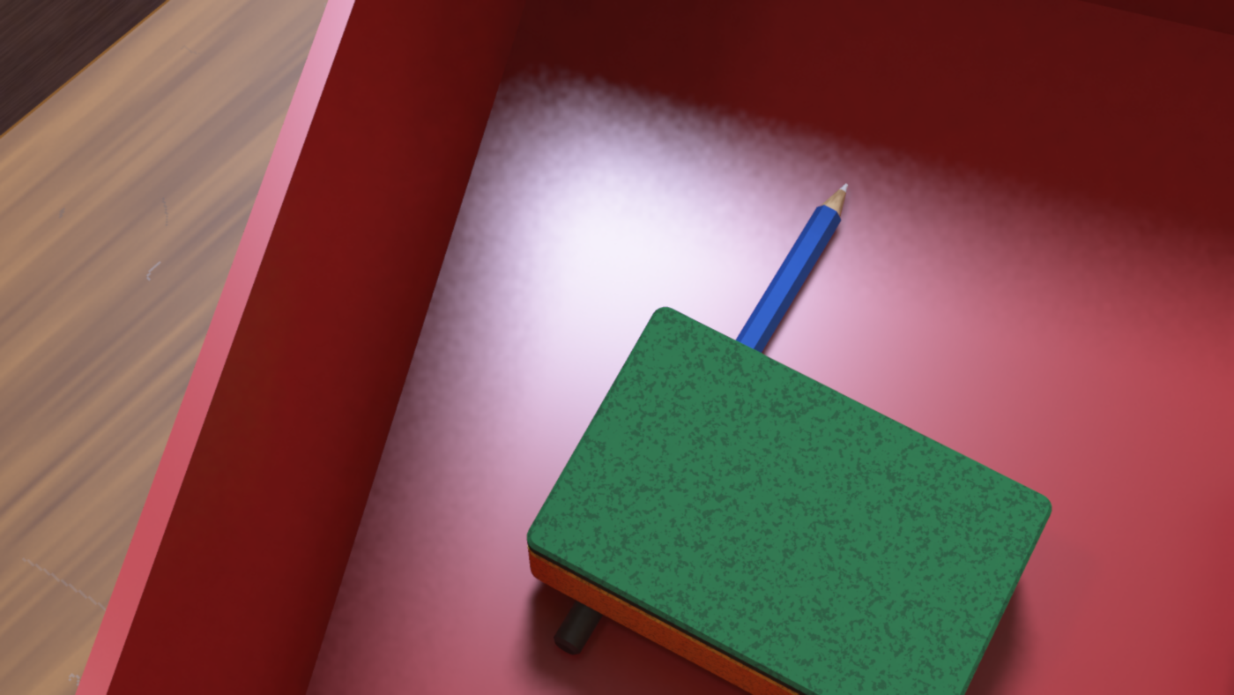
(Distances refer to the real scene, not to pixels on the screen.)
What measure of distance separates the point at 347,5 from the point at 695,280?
0.606 feet

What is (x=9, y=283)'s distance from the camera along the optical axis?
529 mm

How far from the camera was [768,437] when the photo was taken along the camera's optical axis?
47.1 centimetres

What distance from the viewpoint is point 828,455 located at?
1.541 ft

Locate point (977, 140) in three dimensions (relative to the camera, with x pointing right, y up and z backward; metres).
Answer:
(0.099, 0.057, -0.551)

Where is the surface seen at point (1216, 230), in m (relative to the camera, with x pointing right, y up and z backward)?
(0.162, 0.032, -0.542)

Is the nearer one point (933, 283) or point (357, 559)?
point (357, 559)

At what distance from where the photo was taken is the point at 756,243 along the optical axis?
537mm

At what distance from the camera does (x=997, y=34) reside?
0.565m

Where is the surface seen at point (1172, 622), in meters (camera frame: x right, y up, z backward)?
(0.138, -0.068, -0.498)

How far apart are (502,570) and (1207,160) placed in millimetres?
225

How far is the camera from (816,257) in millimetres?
530

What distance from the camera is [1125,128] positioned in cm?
55.4

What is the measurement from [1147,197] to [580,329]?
159 mm

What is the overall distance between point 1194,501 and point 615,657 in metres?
0.154

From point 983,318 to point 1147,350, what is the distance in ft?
0.143

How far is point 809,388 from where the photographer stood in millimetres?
476

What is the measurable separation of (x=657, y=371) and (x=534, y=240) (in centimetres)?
7.5

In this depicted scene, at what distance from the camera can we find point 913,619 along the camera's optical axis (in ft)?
1.496

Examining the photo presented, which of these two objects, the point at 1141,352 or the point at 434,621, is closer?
the point at 434,621

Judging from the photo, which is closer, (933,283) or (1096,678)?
(1096,678)
